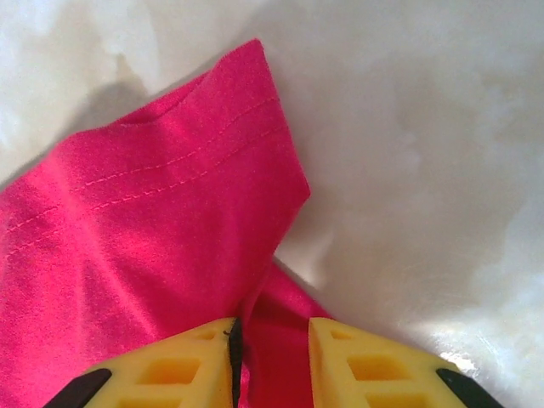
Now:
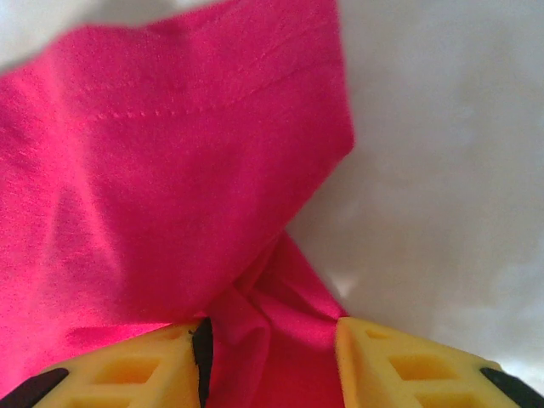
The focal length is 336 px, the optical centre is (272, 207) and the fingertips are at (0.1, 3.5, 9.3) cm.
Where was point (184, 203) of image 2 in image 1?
[184, 263]
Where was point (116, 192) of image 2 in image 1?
[129, 263]
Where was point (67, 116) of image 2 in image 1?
[76, 208]
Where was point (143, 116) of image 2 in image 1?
[135, 198]
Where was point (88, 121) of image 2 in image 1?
[93, 211]
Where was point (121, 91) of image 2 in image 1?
[114, 181]
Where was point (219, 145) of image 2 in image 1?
[201, 211]
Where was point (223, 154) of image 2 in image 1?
[205, 218]
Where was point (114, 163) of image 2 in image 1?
[120, 241]
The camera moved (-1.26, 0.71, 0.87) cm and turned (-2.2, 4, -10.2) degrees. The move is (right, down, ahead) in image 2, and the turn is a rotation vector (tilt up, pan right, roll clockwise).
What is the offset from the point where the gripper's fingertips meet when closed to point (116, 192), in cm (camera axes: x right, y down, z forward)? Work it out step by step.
Same point in image 1: (129, 263)
Lens distortion: small
With the camera's turn undone = (129, 263) rotated by (2.2, -4, 10.2) degrees = (94, 223)
Shift in y = 223 − 192 = 31 px
Pixels from centre = 223 − 207 = 16 px
Depth = (focal length × move down − pixels from centre × move ahead) / shift = (336 × 0.71 − 16 × 0.87) / 31 = (238.56 − 13.92) / 31 = 224.64 / 31 = 7.2 cm
Right of the camera = (x − centre x) × depth / focal length = (116 − 272) × 7.2 / 336 = -3.3 cm
Down from the camera = (y − centre y) × depth / focal length = (192 − 207) × 7.2 / 336 = -0.3 cm
From the fingertips = (right, down, depth) − fingertips = (-3.3, -0.3, 7.2) − (0.1, 3.5, 9.3) = (-3.4, -3.8, -2.1) cm
Between the fingers? no
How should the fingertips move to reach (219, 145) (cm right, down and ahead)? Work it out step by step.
Same point in image 1: (201, 211)
Lens distortion: small
With the camera's turn undone = (201, 211) rotated by (2.2, -4, 10.2) degrees = (178, 183)
Shift in x = 178 − 219 = -41 px
Pixels from centre = 178 − 272 = -94 px
Depth = (focal length × move right − pixels from centre × move ahead) / shift = (336 × (-1.26) − (-94) × 0.87) / (-41) = (-423.36 − (-81.78)) / (-41) = -341.58 / (-41) = 8.3 cm
Right of the camera = (x − centre x) × depth / focal length = (219 − 272) × 8.3 / 336 = -1.3 cm
Down from the camera = (y − centre y) × depth / focal length = (145 − 207) × 8.3 / 336 = -1.5 cm
From the fingertips = (right, down, depth) − fingertips = (-1.3, -1.5, 8.3) − (0.1, 3.5, 9.3) = (-1.4, -5.0, -1.0) cm
Between the fingers? no
